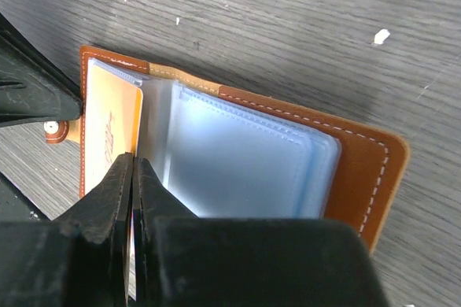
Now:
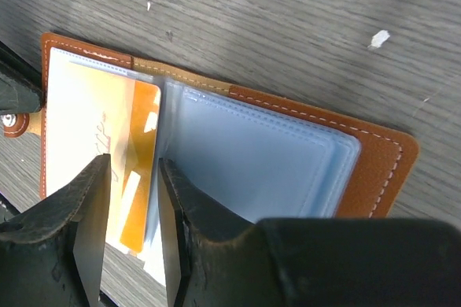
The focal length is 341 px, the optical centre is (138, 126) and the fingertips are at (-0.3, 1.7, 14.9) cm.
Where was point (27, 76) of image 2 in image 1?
[68, 87]
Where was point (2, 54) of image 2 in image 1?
[48, 68]
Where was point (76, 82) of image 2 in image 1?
[106, 92]
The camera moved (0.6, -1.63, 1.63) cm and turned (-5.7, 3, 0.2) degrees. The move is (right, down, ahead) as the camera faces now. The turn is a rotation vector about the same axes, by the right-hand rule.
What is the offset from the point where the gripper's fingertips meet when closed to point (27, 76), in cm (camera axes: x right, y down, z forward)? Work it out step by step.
Match in image 1: (68, 87)
Lens distortion: small
With the camera's turn undone = (68, 87) rotated by (5.7, -3, -0.2) degrees = (48, 52)
Disparity in y = 52 - 76 = -24 px
Pixels from centre = 52 - 126 = -74 px
Depth = (focal length · move down - pixels from centre · move ahead) / disparity = (341 · (-1.63) - (-74) · 1.63) / (-24) = (-555.83 - (-120.62)) / (-24) = -435.21 / (-24) = 18.1 cm
Right of the camera = (x - centre x) · depth / focal length = (27 - 138) · 18.1 / 341 = -5.9 cm
Down from the camera = (y - centre y) · depth / focal length = (76 - 126) · 18.1 / 341 = -2.7 cm
Offset = (right, down, depth) - fingertips = (-5.9, -2.7, 18.1) - (-0.3, 1.7, 14.9) = (-5.6, -4.4, 3.2) cm
Between the fingers? no
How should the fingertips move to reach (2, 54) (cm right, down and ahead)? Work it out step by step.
Match in image 1: (48, 68)
Lens distortion: small
With the camera's turn undone = (48, 68) rotated by (5.7, -3, -0.2) degrees = (26, 32)
Disparity in x = 26 - 2 = 24 px
Pixels from centre = 26 - 138 = -112 px
Depth = (focal length · move right - pixels from centre · move ahead) / disparity = (341 · 0.6 - (-112) · 1.63) / 24 = (204.6 - (-182.56)) / 24 = 387.16 / 24 = 16.1 cm
Right of the camera = (x - centre x) · depth / focal length = (2 - 138) · 16.1 / 341 = -6.4 cm
Down from the camera = (y - centre y) · depth / focal length = (54 - 126) · 16.1 / 341 = -3.4 cm
Offset = (right, down, depth) - fingertips = (-6.4, -3.4, 16.1) - (-0.3, 1.7, 14.9) = (-6.1, -5.1, 1.2) cm
Between the fingers? no
